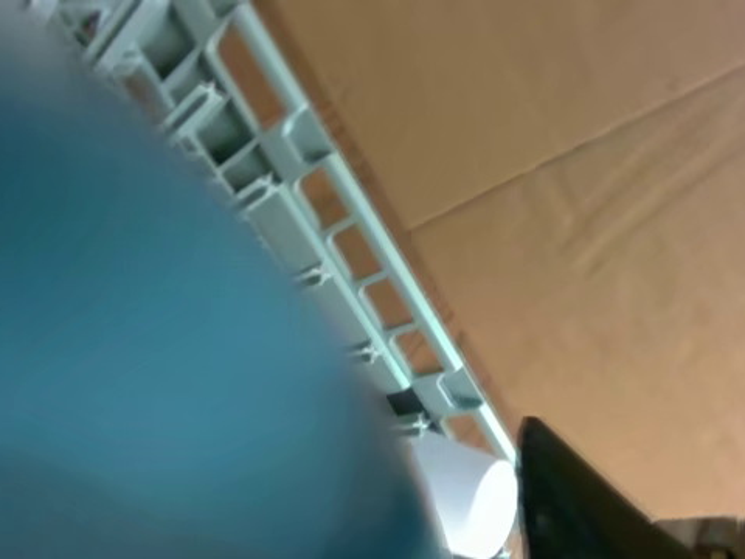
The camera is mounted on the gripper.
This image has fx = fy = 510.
Input: Give me the in-plane correction for aiming the gripper at the dishwasher rack at pixel column 148, row 41. (in m) No need to be exact.
Output: left by 0.15, up by 0.08
Input: How far does the hand need to go straight ahead to be even with the dishwasher rack at pixel column 148, row 41 (m)? No need to be exact. Number only.
Output: 0.25
